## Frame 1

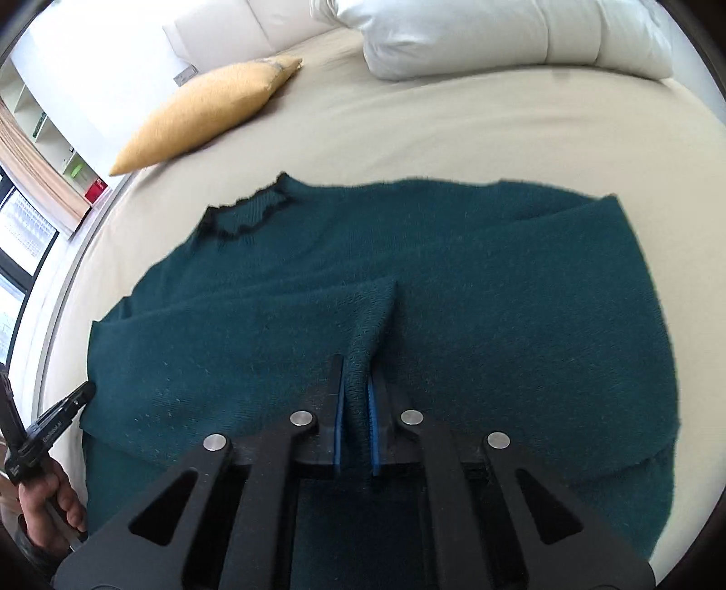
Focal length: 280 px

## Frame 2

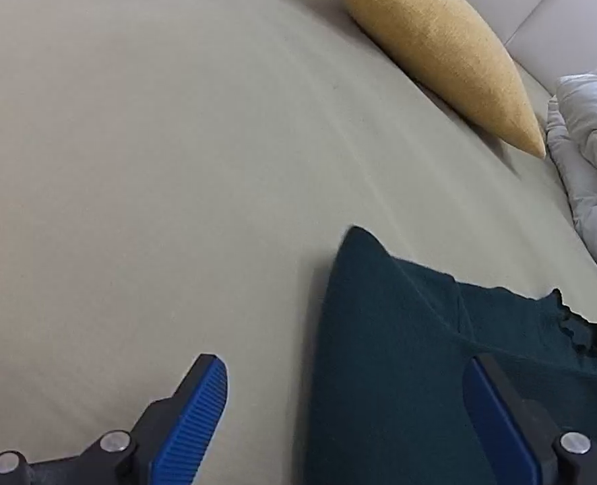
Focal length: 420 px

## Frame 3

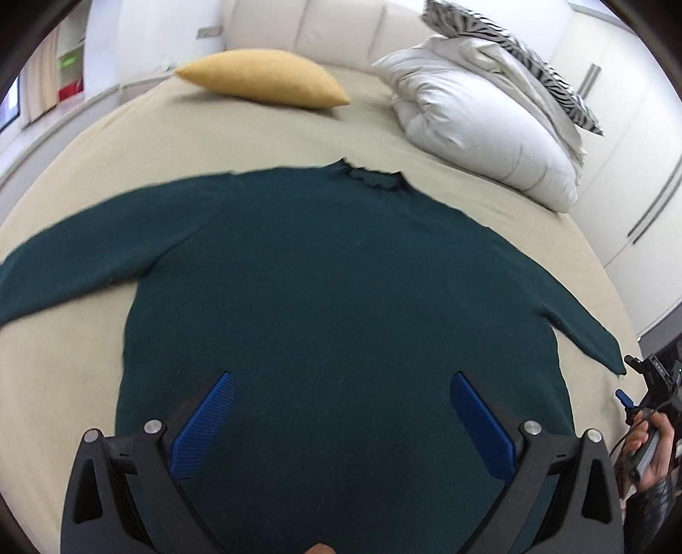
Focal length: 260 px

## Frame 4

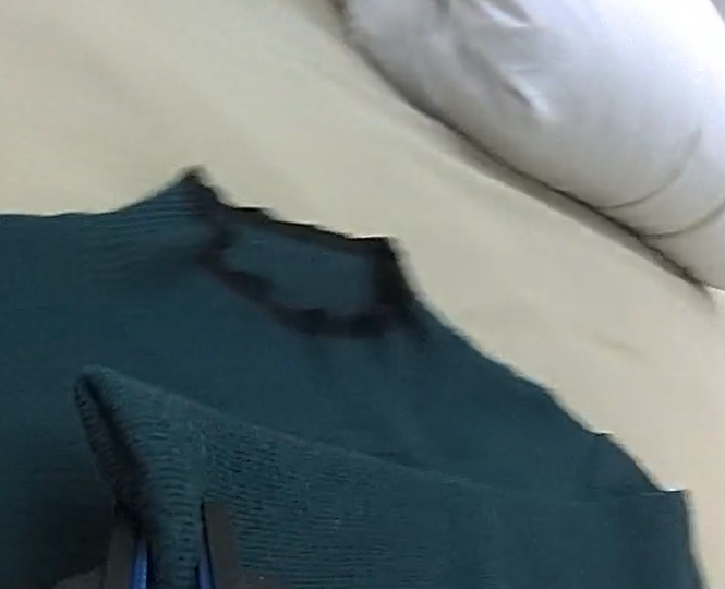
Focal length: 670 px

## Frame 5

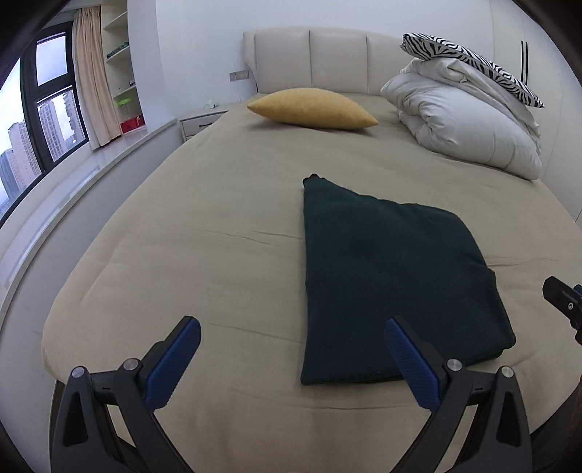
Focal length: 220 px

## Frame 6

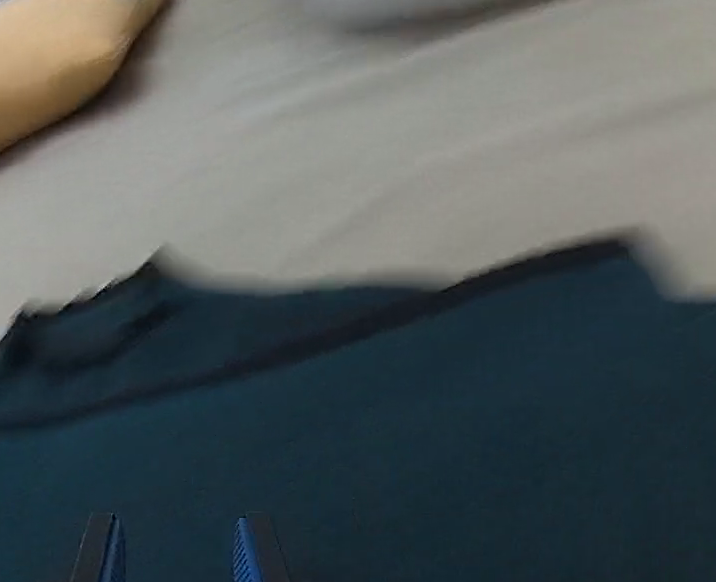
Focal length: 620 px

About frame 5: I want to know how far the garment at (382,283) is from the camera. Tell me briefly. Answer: Approximately 225mm.
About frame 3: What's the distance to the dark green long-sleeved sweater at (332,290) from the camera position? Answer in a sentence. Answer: It's 218mm away.
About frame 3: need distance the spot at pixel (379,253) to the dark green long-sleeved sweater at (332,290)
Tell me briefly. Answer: About 73mm.
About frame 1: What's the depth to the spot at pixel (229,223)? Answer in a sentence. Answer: It's about 231mm away.
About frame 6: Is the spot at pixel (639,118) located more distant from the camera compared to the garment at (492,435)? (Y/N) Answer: Y
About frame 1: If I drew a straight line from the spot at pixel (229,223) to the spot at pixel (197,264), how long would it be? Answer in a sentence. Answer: It's about 47mm.
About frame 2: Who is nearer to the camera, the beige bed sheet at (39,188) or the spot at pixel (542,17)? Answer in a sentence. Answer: The beige bed sheet at (39,188) is nearer the lens.
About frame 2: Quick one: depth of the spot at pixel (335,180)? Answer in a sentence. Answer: I'd estimate 288mm.
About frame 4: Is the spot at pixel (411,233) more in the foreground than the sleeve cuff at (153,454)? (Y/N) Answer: N
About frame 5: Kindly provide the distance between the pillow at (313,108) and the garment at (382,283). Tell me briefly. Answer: ~621mm
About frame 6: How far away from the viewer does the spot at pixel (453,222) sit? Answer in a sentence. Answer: That's 229mm.
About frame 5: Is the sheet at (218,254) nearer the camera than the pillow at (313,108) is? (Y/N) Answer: Y
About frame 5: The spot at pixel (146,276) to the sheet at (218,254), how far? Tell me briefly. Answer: Around 106mm.
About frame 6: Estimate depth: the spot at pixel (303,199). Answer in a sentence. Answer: I'd estimate 271mm.
